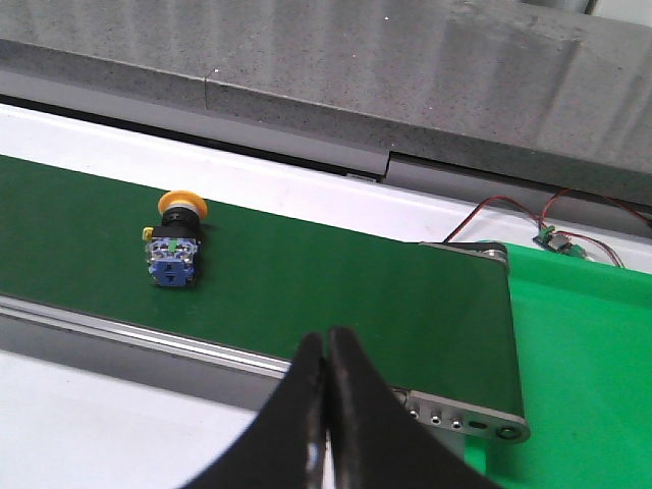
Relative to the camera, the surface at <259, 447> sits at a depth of 0.069 metres.
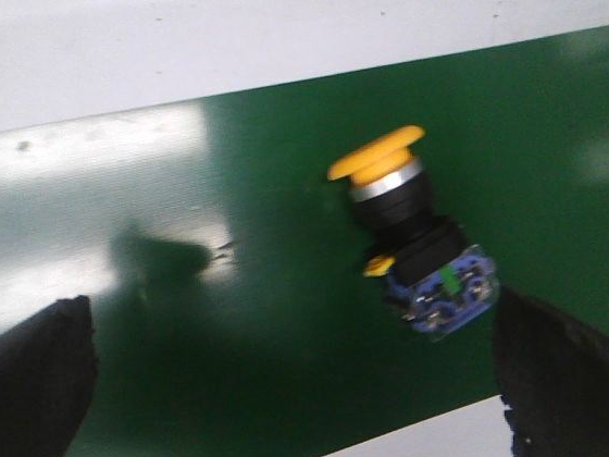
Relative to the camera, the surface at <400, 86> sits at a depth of 0.219 metres.
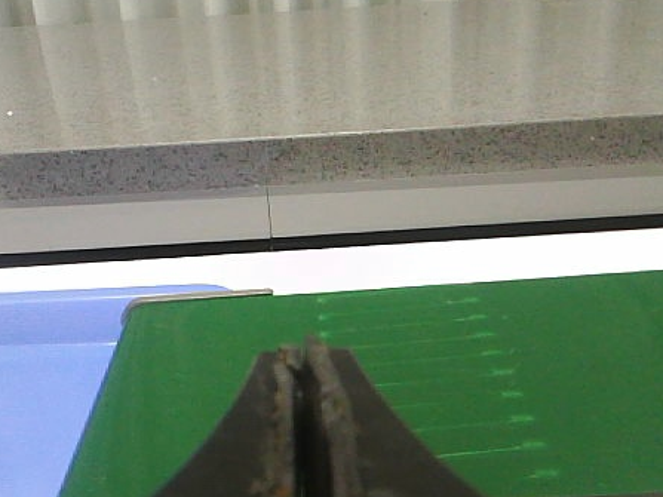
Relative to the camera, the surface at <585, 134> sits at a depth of 0.548 metres.
